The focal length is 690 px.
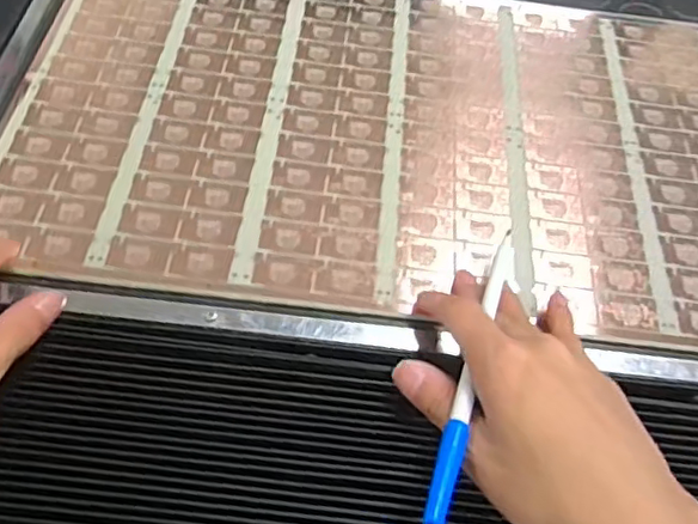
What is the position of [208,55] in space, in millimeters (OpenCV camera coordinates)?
(-104, -152, 498)

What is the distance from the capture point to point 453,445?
31.9 cm

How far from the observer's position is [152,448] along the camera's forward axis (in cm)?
37.4

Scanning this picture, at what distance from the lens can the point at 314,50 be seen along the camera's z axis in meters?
0.510

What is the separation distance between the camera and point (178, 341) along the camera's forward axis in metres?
0.385

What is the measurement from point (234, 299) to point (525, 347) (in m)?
0.167

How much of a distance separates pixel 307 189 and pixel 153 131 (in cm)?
11.3

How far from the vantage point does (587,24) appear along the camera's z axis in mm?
551

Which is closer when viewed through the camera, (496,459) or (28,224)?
(496,459)

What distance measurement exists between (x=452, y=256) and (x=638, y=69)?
239 mm

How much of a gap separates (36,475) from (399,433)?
0.182m

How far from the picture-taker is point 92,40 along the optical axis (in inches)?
19.56

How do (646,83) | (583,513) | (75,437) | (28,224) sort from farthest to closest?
(646,83)
(28,224)
(75,437)
(583,513)

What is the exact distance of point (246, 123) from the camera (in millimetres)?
468

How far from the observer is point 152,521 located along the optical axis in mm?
367

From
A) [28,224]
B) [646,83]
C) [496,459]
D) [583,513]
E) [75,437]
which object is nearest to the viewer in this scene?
[583,513]

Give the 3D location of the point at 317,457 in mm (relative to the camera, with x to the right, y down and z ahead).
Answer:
(-17, 102, 376)

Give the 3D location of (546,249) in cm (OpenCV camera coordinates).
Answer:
(12.4, -0.9, 43.4)

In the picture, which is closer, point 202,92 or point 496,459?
point 496,459

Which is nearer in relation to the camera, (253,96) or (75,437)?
(75,437)

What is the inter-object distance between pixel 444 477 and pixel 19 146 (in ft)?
1.087

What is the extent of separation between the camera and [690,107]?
1.659ft

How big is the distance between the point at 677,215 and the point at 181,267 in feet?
1.052
